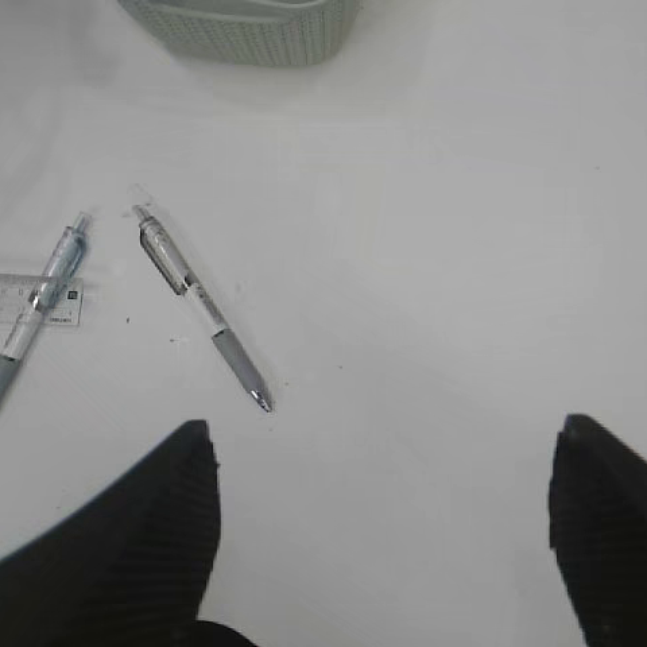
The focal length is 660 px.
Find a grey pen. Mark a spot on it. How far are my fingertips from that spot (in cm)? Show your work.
Where the fingertips would meet: pixel (381, 436), depth ≈ 12.1 cm
Grey pen: pixel (157, 241), depth ≈ 40.2 cm
Ahead = object depth - fingertip depth = 40.2 - 12.1 = 28.1 cm
Right of the fingertips ≈ -13.9 cm
Down from the fingertips ≈ -5.9 cm
Total distance = √(ahead² + right² + down²) = √(28.1² + (-13.9)² + (-5.9)²) = 31.9 cm
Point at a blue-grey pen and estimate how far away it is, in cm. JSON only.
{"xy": [64, 263], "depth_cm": 40.6}
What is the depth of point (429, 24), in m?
0.434
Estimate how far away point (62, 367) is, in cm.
39.8
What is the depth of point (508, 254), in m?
0.414
